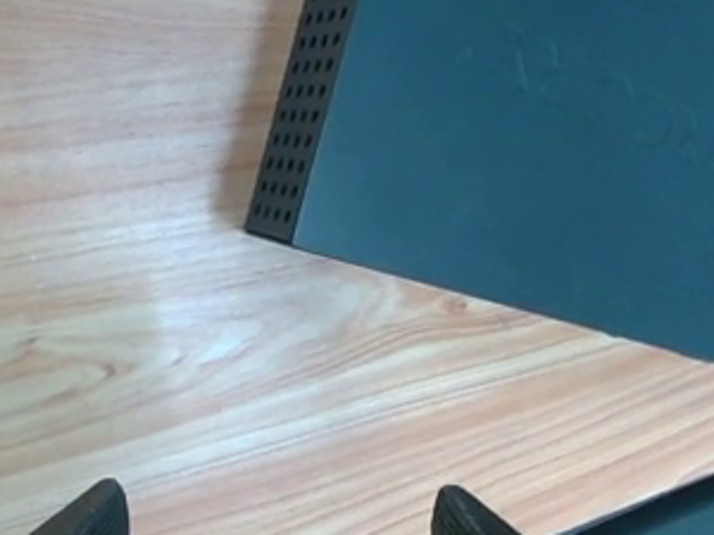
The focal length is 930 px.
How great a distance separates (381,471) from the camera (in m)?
0.23

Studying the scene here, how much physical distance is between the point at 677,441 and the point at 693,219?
3.16 inches

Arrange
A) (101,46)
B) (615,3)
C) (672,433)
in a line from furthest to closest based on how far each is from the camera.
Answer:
(672,433)
(615,3)
(101,46)

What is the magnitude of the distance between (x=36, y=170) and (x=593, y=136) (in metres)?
0.12

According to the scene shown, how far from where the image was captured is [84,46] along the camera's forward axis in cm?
18.0

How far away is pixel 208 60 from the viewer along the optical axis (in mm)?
192

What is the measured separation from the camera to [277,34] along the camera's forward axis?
19.8 cm

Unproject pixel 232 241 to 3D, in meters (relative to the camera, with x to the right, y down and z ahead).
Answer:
(-0.027, -0.005, 0.200)

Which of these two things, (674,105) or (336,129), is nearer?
(336,129)

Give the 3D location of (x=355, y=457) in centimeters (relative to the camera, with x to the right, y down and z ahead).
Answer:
(0.0, 4.6, 22.4)

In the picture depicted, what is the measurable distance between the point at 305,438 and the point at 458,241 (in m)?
0.06

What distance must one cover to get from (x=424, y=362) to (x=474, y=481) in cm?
3.8

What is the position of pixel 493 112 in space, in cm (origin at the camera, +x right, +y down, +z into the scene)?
(2.8, -3.1, 19.8)

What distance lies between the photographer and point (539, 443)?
9.90 inches

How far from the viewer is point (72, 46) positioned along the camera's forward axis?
0.18m

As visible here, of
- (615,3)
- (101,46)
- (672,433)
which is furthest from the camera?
(672,433)

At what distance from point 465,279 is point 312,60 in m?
0.06

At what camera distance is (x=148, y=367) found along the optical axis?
0.638ft

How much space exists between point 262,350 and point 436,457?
0.06 meters

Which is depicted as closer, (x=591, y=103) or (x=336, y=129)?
(x=336, y=129)

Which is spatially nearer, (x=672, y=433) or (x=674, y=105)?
(x=674, y=105)

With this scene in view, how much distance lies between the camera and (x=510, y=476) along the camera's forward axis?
0.816 ft

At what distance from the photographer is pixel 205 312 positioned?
0.653 feet
